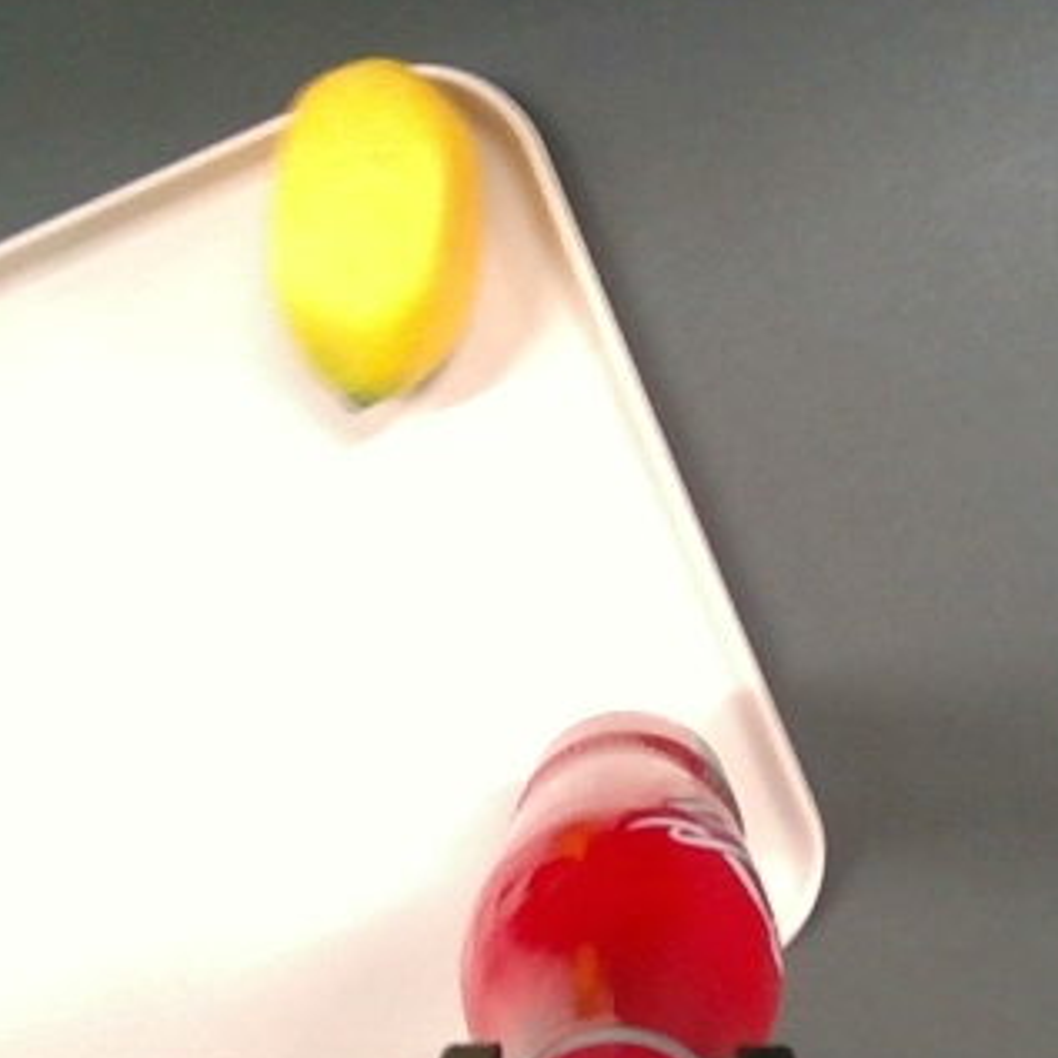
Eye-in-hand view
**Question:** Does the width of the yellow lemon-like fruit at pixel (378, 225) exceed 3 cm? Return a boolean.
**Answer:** True

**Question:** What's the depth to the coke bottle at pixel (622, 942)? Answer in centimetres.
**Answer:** Somewhere near 16.2 cm.

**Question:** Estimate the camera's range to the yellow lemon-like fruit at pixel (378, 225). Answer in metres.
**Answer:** Depth: 0.300 m.

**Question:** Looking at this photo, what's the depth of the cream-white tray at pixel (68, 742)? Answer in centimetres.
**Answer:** About 35.0 cm from the camera.

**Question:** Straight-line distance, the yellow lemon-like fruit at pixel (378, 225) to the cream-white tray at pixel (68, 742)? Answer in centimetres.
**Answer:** Just about 16.5 cm.

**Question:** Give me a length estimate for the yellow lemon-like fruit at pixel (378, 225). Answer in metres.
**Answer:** I'd put the yellow lemon-like fruit at pixel (378, 225) at 0.081 m.

